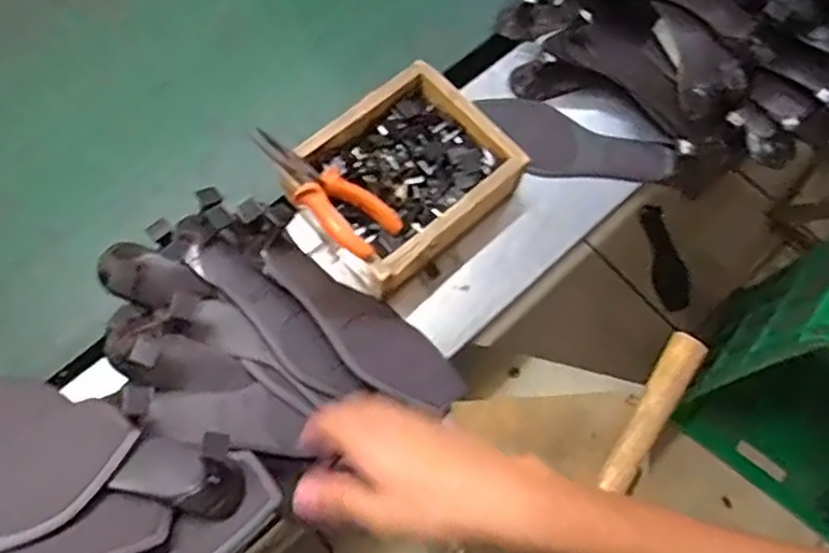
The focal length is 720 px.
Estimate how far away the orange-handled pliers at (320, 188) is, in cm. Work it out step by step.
Edge pixels: (253, 133), (397, 236)
Real span across the line of sight ≈ 15.6 cm
Apparent span = √((397 - 253)² + (236 - 133)²) = 177 px
Depth = focal length × real span / apparent span = 720 × 15.6 / 177 = 63.5 cm
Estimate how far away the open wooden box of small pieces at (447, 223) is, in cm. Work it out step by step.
Edge pixels: (303, 251), (473, 103)
Real span across the line of sight ≈ 21.1 cm
Apparent span = √((473 - 303)² + (251 - 103)²) = 225 px
Depth = focal length × real span / apparent span = 720 × 21.1 / 225 = 67.5 cm
